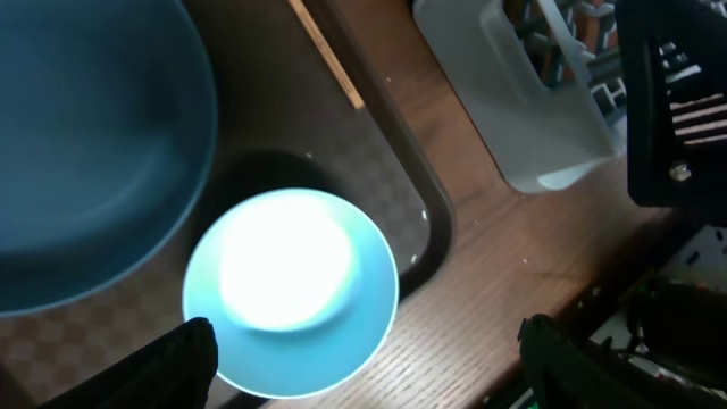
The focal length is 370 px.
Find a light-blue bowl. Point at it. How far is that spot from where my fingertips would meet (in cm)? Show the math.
Where the fingertips would meet: pixel (362, 335), depth: about 9.5 cm
Light-blue bowl: pixel (278, 364), depth: about 23.0 cm
Ahead = object depth - fingertip depth = 23.0 - 9.5 = 13.5 cm
Right of the fingertips: about -5.4 cm
Down from the fingertips: about 6.6 cm
Total distance = sqrt(ahead^2 + right^2 + down^2) = sqrt(13.5^2 + (-5.4)^2 + 6.6^2) = 16.0 cm
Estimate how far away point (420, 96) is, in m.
0.276
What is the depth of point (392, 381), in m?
0.275
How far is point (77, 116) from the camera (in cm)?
21.8
